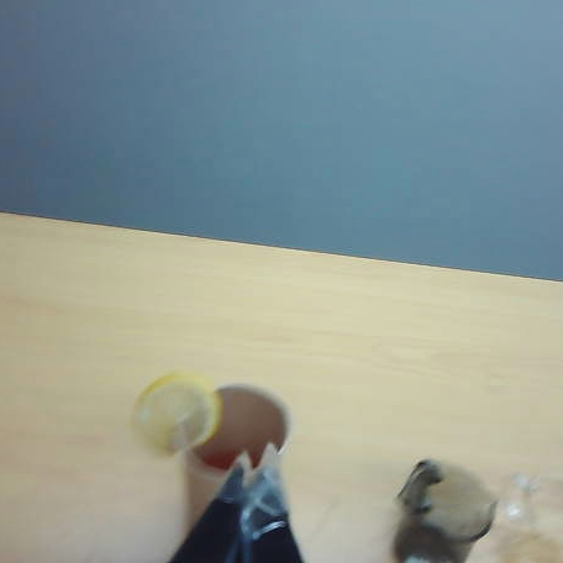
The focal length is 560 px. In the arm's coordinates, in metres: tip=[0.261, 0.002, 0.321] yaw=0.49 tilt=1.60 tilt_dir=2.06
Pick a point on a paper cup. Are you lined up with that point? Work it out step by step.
Paper cup: at (229, 445)
Going straight down, the gripper lands: below the image
Error right in the image ≈ -0.027 m
Error up in the image ≈ 0.233 m
Image right, in the arm's axes = (cos(yaw), sin(yaw)) = (cos(0.49), sin(0.49)) = (0.882, 0.471)
Image up, in the arm's axes = (-sin(yaw), cos(yaw)) = (-0.471, 0.882)
Move = error right × image right + error up × image up = -0.027 × (0.882, 0.471) + 0.233 × (-0.471, 0.882) = (-0.134, 0.193) m
Goal = tip + move = (0.261, 0.002) + (-0.134, 0.193) = (0.127, 0.195) m
Length of the move = √((-0.134)² + 0.193²) = 0.235 m
Lined up (within 0.02 m)? 0.235 ≥ 0.02, so no
